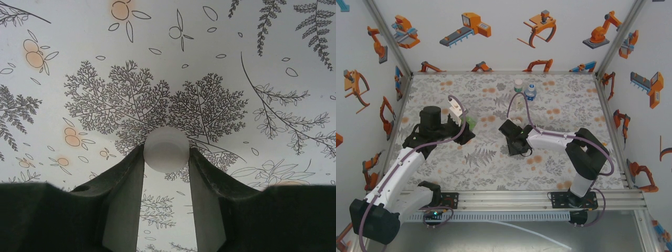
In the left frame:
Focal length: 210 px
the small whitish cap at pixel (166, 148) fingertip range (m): 0.014
